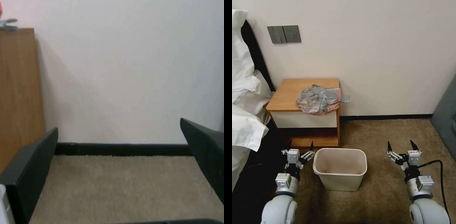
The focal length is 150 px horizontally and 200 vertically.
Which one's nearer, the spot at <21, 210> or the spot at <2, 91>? The spot at <21, 210>
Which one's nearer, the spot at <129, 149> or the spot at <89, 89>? The spot at <89, 89>
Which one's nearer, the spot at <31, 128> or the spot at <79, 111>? The spot at <31, 128>
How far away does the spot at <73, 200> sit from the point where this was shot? Roughly 0.596 metres
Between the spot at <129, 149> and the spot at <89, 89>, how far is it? Roughly 0.313 metres
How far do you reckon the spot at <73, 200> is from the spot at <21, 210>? Roughly 0.576 metres
